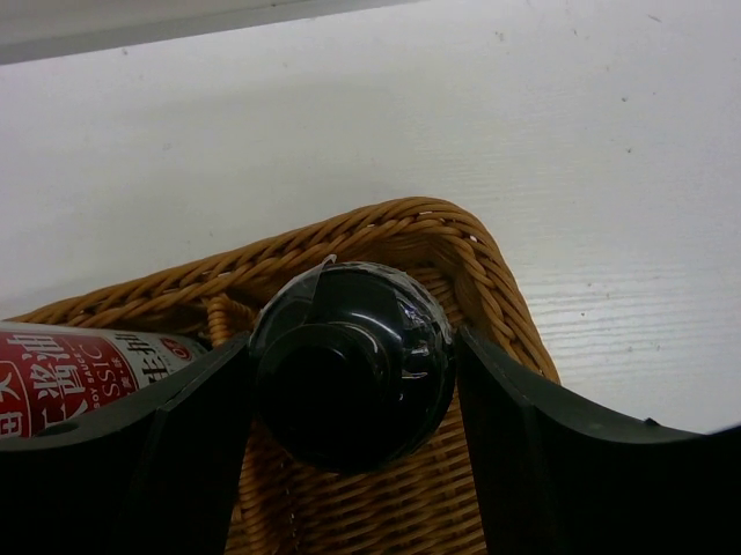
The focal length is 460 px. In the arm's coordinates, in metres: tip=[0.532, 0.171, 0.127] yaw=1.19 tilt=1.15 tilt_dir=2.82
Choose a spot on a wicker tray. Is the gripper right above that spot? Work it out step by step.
Wicker tray: pixel (415, 508)
Where the gripper would land: (357, 340)
Error right in the picture ≈ 0.011 m
Error up in the picture ≈ -0.068 m
Picture right, in the arm's axes = (cos(yaw), sin(yaw)) = (cos(1.19), sin(1.19)) = (0.372, 0.928)
Picture up, in the arm's axes = (-sin(yaw), cos(yaw)) = (-0.928, 0.372)
Move = error right * picture right + error up * picture up = 0.011 * (0.372, 0.928) + (-0.068) * (-0.928, 0.372) = (0.067, -0.015) m
Goal = tip + move = (0.532, 0.171) + (0.067, -0.015) = (0.599, 0.156) m
Distance to move = sqrt(0.067^2 + (-0.015)^2) = 0.069 m
Lined up (within 0.02 m)? 0.069 >= 0.02, so no
